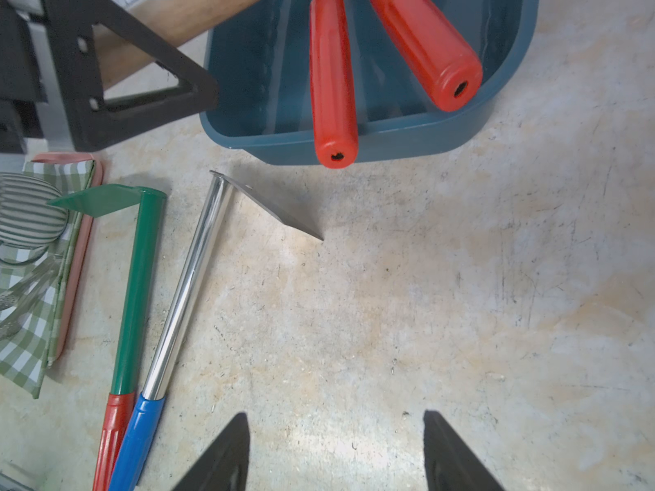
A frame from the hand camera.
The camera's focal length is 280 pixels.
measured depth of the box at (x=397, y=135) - 7 inches.
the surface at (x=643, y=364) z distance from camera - 6 inches.
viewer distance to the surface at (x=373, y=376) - 9 inches.
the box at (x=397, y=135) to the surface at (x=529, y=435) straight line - 8 inches.
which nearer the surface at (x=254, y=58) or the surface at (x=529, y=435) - The surface at (x=529, y=435).
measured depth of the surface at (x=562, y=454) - 6 inches.
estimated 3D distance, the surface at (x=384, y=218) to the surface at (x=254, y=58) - 9 inches.
